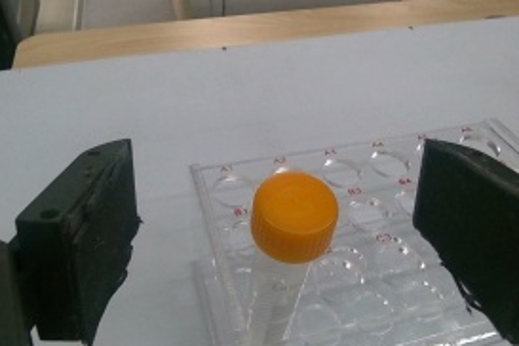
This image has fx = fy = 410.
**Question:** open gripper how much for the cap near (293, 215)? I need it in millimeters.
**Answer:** About 19 millimeters, judging by the image.

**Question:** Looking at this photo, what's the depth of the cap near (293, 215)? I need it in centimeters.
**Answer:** It's about 9.7 centimeters away.

